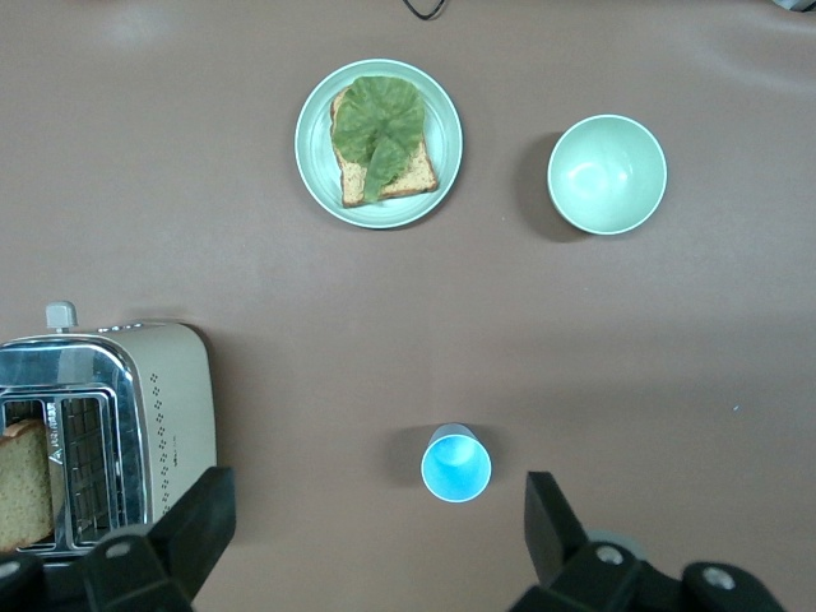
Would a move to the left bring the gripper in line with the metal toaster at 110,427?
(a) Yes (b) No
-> a
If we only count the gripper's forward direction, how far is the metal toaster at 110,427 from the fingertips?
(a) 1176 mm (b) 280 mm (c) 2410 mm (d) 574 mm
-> b
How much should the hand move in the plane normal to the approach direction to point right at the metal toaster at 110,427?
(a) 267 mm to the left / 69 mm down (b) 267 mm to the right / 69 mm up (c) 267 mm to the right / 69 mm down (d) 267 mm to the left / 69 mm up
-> a
